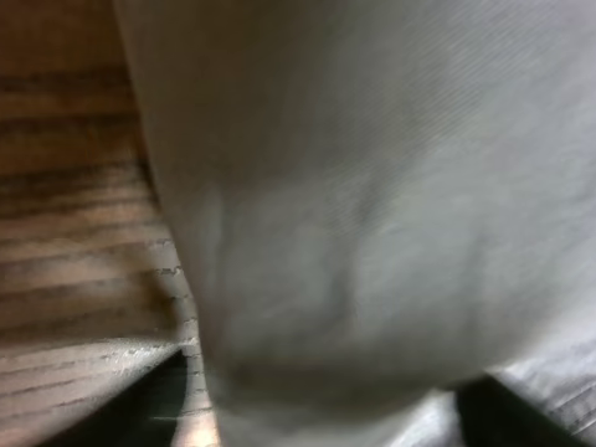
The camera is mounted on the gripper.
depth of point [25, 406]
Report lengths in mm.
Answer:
97 mm
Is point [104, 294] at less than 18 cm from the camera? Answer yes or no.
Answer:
Yes
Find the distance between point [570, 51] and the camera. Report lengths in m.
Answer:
0.083 m
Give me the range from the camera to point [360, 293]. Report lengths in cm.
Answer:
10.1 cm
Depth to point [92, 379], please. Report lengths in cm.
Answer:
10.0 cm
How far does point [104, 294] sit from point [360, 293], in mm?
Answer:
60 mm
